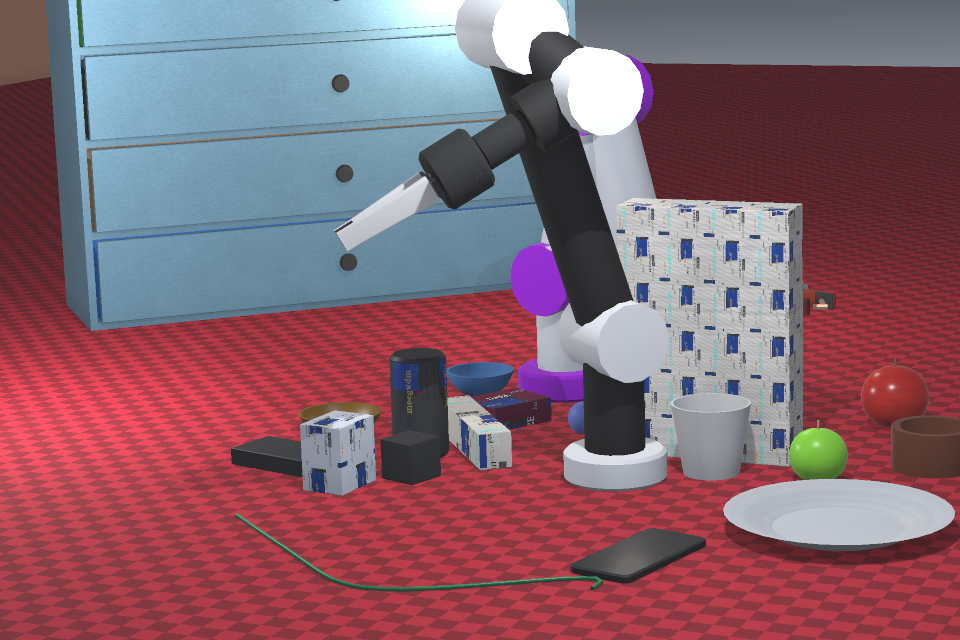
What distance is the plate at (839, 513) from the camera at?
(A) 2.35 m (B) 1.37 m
A
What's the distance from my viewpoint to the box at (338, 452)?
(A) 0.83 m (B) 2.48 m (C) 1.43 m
B
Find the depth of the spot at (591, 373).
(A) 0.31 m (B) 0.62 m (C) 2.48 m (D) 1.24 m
C
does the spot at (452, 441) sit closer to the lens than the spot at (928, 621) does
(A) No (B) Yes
A
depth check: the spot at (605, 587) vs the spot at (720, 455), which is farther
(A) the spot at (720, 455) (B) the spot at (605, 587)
A
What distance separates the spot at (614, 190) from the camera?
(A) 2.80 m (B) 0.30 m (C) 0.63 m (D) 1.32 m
A
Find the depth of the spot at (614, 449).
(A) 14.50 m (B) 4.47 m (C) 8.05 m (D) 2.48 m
D
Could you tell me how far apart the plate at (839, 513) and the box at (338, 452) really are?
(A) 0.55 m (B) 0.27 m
A
